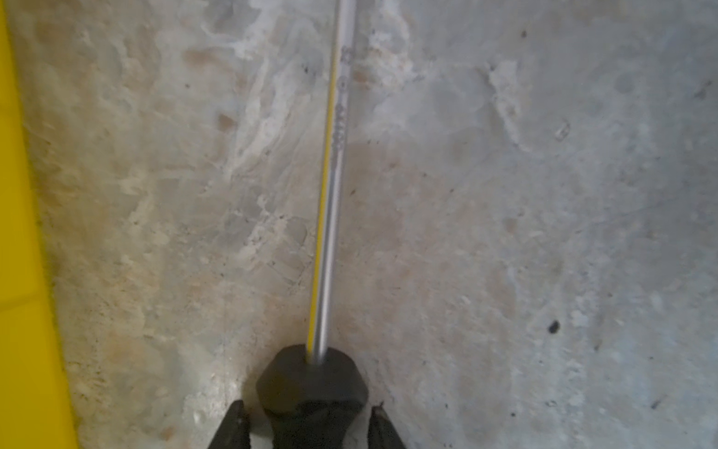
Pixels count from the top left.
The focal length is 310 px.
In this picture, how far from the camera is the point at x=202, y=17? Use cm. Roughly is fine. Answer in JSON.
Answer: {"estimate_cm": 8}
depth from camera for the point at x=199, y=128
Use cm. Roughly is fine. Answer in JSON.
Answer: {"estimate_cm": 8}
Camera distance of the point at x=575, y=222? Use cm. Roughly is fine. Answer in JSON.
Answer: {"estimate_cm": 10}
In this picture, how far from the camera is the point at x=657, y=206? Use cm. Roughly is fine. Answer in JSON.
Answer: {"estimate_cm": 10}
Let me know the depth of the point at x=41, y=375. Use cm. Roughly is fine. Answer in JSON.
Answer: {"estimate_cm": 8}
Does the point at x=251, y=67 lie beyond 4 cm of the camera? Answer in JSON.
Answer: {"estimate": true}
